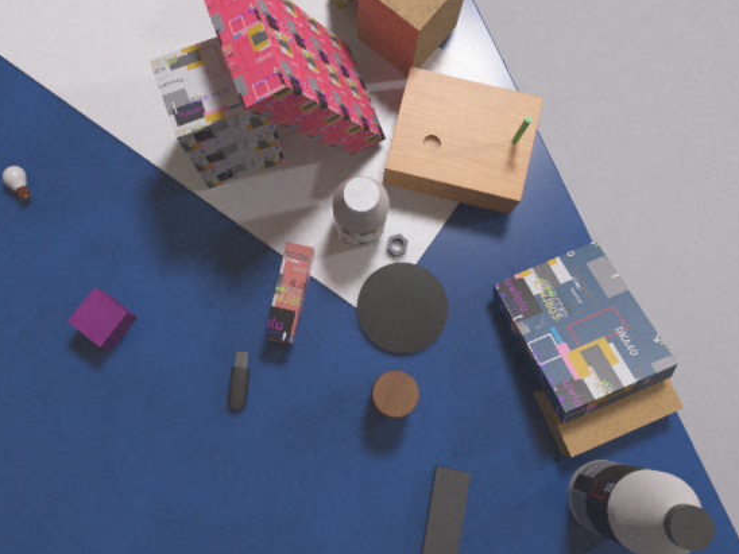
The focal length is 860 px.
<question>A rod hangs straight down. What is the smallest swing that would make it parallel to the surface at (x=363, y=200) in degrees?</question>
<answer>about 90 deg</answer>
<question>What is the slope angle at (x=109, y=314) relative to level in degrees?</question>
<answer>about 0 deg</answer>
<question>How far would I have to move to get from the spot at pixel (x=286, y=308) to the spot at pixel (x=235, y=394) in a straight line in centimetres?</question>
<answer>about 9.5 cm</answer>
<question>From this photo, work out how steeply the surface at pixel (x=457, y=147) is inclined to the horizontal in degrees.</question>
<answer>about 0 deg</answer>
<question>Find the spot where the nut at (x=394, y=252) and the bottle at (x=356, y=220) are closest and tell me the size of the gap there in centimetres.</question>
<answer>about 0.7 cm</answer>
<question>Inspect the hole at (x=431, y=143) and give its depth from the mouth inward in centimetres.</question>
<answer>about 0.7 cm</answer>
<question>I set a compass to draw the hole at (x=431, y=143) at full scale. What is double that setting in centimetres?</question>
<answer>about 1.7 cm</answer>
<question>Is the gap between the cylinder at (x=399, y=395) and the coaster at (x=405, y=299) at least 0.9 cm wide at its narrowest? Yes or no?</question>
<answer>yes</answer>
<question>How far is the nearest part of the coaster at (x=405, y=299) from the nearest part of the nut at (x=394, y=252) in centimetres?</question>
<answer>about 0.6 cm</answer>
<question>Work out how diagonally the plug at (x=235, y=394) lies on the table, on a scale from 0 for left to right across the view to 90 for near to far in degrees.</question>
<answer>about 85 deg</answer>
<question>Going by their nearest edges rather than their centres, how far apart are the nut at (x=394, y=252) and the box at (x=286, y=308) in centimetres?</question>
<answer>about 6.9 cm</answer>
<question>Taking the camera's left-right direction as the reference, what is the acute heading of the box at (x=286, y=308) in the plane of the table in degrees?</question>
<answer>about 78 deg</answer>
